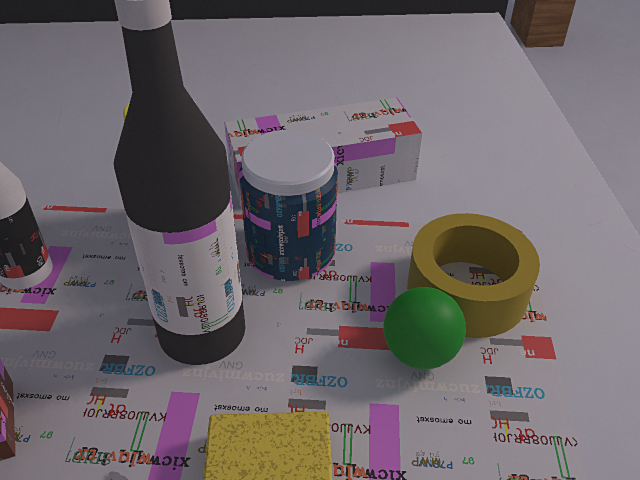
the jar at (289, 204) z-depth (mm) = 544
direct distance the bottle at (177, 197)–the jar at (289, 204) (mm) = 139
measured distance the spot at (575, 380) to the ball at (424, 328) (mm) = 144
